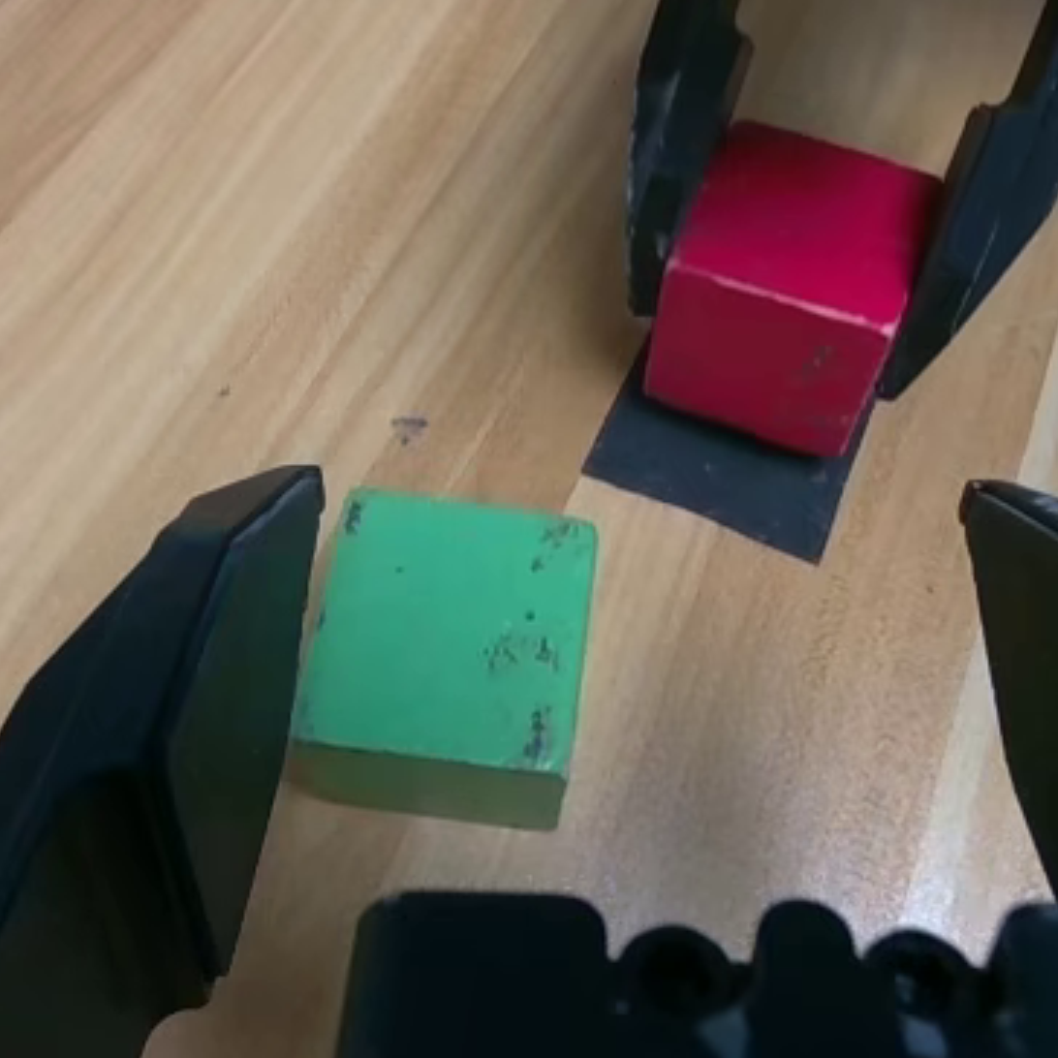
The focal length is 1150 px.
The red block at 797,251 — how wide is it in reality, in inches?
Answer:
1.5 inches
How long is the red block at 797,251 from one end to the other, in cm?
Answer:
5.3 centimetres
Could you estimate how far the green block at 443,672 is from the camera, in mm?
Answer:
161 millimetres
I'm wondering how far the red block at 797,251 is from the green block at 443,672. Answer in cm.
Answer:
9.1 centimetres
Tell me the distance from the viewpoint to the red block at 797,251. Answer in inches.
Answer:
7.6 inches
